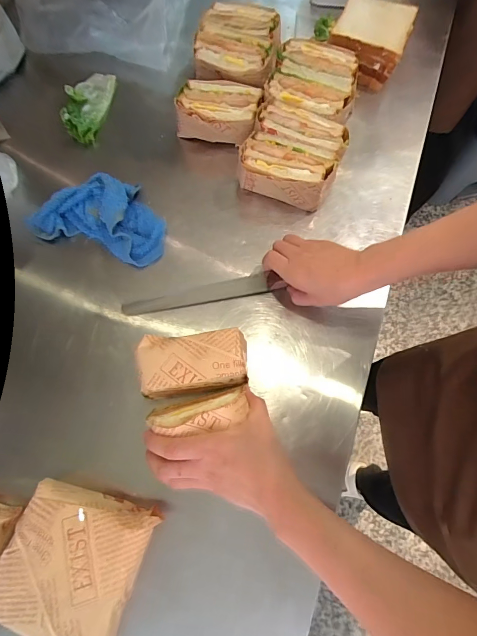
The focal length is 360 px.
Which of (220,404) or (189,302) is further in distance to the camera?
(189,302)

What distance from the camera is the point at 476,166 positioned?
1.250 metres

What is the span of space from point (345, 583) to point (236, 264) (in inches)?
14.99

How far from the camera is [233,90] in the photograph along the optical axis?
546mm

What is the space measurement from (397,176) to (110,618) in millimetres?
668

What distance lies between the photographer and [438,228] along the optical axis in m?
0.340

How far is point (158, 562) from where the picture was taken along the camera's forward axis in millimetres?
395

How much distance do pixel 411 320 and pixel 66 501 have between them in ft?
4.272

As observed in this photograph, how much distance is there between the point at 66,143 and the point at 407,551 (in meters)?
1.411

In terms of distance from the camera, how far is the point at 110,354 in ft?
1.575

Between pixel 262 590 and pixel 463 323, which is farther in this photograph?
pixel 463 323

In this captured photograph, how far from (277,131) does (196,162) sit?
0.153m

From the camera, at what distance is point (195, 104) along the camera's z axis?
1.723 ft

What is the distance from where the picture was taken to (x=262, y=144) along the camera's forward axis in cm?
50.1

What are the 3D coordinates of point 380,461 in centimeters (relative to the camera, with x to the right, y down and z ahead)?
(47.0, 47.5, 117.5)

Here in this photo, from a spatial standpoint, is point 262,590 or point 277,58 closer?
point 262,590

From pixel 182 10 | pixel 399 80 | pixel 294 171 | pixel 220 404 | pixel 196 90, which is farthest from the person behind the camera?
pixel 182 10

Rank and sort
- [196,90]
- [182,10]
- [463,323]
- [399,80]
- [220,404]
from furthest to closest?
[463,323] > [182,10] > [399,80] > [196,90] > [220,404]

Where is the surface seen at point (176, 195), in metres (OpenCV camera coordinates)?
(-0.098, -0.193, 0.561)

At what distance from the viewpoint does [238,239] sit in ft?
1.712

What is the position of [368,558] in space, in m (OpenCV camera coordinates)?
(0.098, 0.180, 0.266)

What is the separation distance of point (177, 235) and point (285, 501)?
1.247ft

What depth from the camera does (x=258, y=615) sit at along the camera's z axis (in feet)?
1.267
